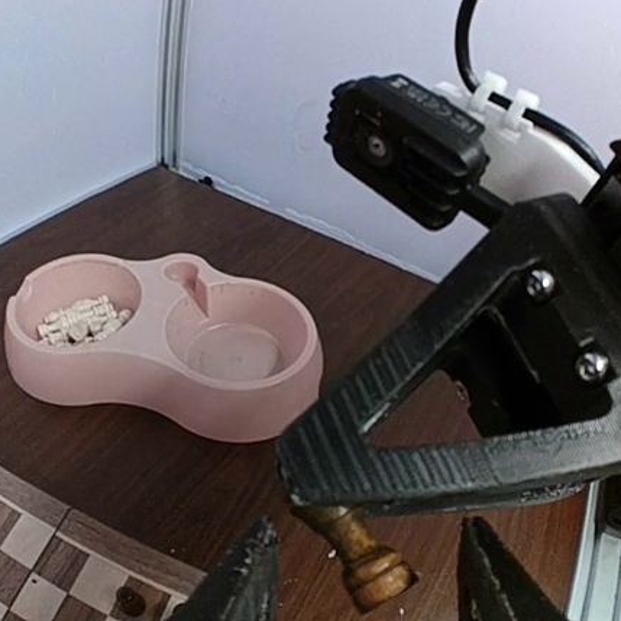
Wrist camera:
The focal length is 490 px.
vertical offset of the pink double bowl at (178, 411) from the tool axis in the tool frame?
down by 6.1 inches
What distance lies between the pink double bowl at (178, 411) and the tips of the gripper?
roughly 12.4 inches
